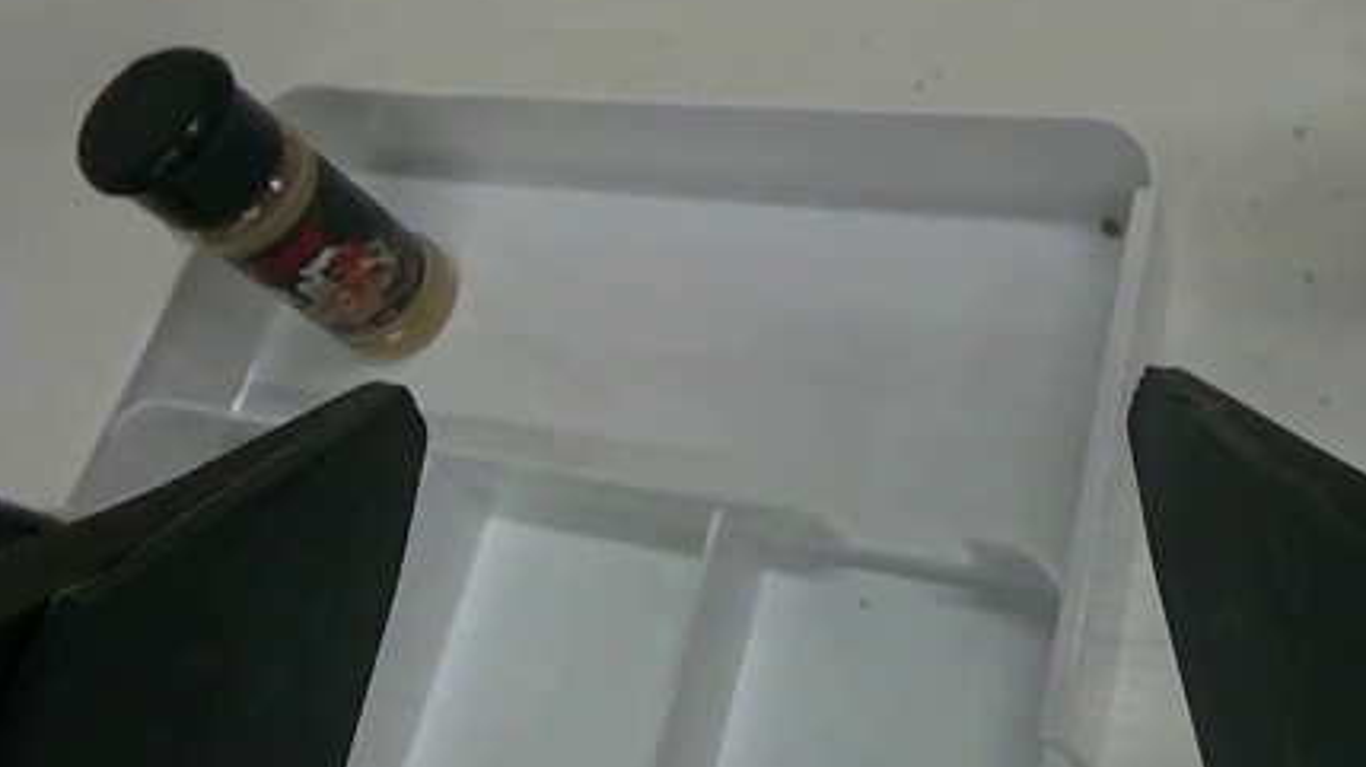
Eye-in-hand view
Looking through the camera, the tray @ (740,692) is about 28.7 cm away.
The black-capped bottle @ (176,138) is roughly 3.5 cm across.
In real life, the black-capped bottle @ (176,138) is about 10.9 cm long.
Measured in 3D, the distance from the tray @ (740,692) to the black-capped bottle @ (176,138) is 17.9 cm.
